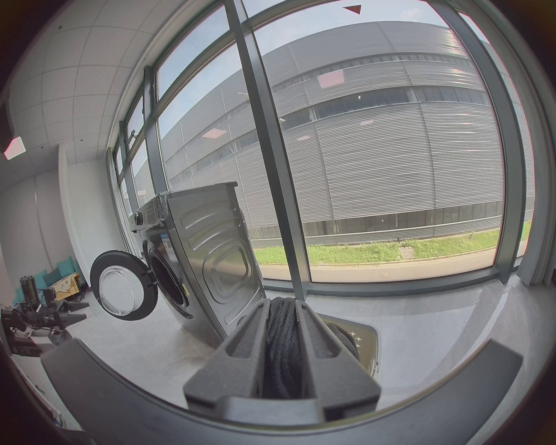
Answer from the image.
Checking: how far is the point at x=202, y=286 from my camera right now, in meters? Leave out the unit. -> 0.512
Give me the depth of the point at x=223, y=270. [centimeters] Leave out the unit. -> 61.9
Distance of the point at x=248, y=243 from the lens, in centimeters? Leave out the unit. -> 78.3
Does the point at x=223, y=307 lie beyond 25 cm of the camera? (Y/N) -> Y
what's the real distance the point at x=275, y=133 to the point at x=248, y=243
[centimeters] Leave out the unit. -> 62.2
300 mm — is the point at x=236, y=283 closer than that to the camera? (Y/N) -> N
